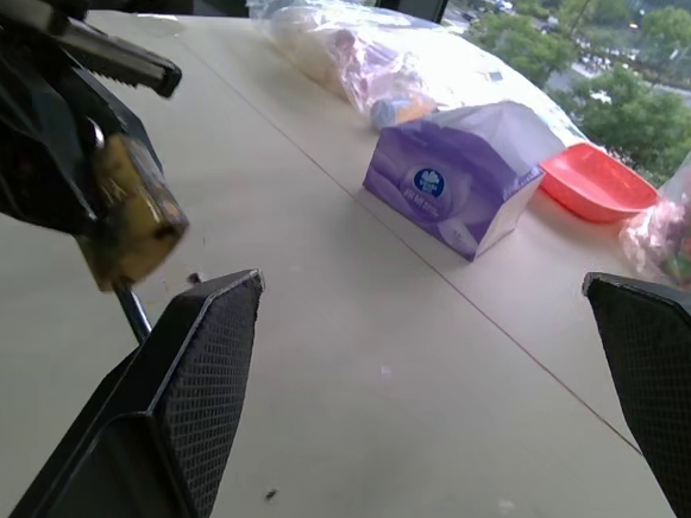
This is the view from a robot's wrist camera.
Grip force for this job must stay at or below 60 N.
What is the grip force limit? The grip force limit is 60 N.
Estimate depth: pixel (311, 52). About 0.541 m from the camera.
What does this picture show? Two black gripper fingers reach over a pale tabletop with a purple and white box, a red tray and clear plastic bags near a window.
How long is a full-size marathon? About 42.2 kilometres
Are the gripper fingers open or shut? Open
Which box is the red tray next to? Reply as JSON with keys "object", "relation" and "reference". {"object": "red tray", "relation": "next to", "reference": "purple and white box"}
